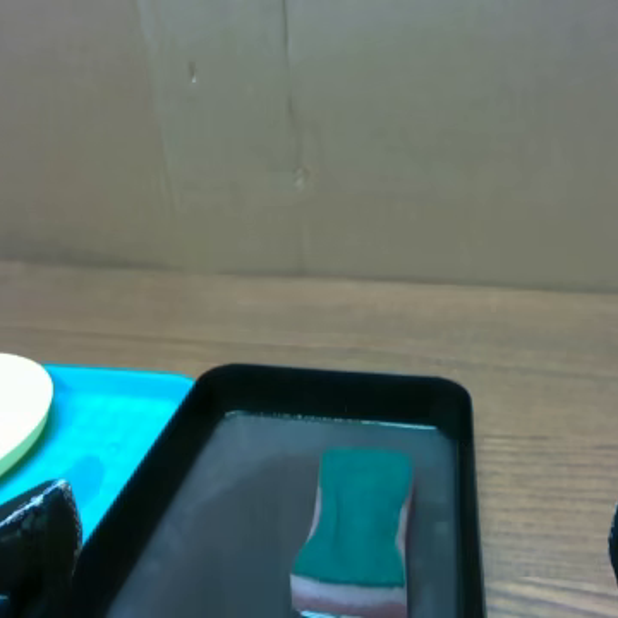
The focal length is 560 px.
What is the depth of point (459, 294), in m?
0.60
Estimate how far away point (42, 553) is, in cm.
8.6
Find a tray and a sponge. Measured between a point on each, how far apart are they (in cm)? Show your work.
Tray: at (193, 548), depth: about 30.6 cm
Sponge: at (349, 577), depth: about 25.6 cm
Offset in the image plane: about 8.6 cm
Depth offset = 30.6 - 25.6 = 5.0 cm
Total distance = sqrt(offset in the image plane^2 + depth offset^2) = sqrt(8.6^2 + 5.0^2) = 9.9 cm
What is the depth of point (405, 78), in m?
0.53
